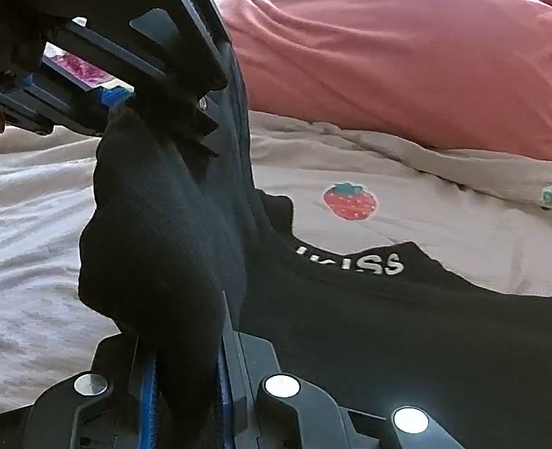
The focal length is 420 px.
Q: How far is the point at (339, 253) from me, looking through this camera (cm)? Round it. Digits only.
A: 36
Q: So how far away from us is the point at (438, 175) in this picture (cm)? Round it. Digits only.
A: 49
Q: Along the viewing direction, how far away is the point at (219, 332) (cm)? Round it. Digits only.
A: 10
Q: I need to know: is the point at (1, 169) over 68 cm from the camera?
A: nope
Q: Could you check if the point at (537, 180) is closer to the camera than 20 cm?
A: nope
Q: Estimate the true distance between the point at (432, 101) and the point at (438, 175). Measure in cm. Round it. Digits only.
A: 9
